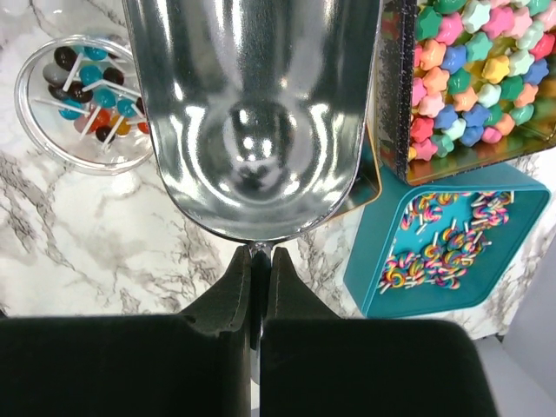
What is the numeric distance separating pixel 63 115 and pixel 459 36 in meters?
0.322

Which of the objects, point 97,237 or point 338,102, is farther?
point 97,237

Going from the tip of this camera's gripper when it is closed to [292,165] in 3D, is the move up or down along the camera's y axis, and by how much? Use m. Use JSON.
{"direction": "up", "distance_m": 0.032}

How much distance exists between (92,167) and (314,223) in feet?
0.725

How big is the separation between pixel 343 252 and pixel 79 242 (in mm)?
282

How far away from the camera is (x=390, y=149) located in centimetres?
30.9

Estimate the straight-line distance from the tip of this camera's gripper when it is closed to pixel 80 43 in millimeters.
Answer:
186

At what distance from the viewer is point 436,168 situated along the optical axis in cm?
32.9

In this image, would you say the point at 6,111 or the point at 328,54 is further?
the point at 6,111

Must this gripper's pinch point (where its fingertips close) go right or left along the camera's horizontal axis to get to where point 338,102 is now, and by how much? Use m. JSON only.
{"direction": "right", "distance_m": 0.021}

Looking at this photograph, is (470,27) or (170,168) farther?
(470,27)

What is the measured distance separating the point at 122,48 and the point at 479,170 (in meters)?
0.354

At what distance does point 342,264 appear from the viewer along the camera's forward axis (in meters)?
0.424

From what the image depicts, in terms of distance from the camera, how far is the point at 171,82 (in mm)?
82

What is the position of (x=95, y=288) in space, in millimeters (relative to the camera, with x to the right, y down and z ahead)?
(-192, 82, 352)

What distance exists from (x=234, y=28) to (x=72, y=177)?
0.265 meters

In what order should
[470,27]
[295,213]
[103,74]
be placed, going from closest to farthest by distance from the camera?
1. [295,213]
2. [103,74]
3. [470,27]

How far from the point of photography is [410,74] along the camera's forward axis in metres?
0.247

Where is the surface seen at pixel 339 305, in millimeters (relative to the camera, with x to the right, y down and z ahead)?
(81, 130, 468)

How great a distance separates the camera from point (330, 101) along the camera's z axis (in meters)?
0.090

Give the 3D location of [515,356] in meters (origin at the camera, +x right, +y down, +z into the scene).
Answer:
(0.454, 0.282, 0.650)

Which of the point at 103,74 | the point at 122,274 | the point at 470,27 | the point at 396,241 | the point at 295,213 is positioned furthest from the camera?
the point at 396,241

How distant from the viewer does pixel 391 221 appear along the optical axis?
0.332m

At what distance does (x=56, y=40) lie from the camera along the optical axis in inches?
8.62

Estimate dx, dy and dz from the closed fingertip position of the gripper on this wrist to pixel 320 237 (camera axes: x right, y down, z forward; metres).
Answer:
(0.051, 0.011, 0.239)

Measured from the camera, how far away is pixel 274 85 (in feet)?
0.279

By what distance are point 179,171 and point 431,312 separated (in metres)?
0.423
